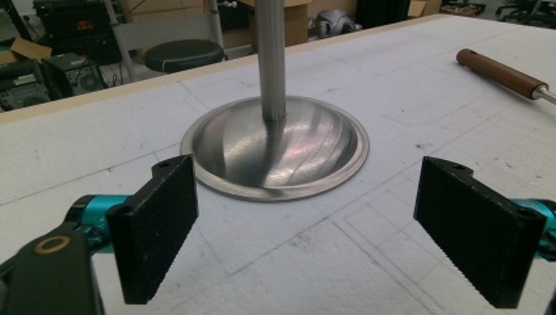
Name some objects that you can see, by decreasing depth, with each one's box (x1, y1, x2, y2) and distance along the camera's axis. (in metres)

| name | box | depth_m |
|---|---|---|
| cardboard box | [223, 29, 250, 49] | 2.596 |
| cardboard box | [241, 0, 313, 50] | 2.132 |
| cardboard box | [0, 38, 51, 64] | 1.825 |
| cardboard box | [129, 9, 199, 22] | 1.800 |
| black round stool | [144, 39, 224, 74] | 1.105 |
| brown wooden handle utensil | [456, 49, 556, 104] | 0.262 |
| metal paper towel holder | [181, 0, 370, 202] | 0.214 |

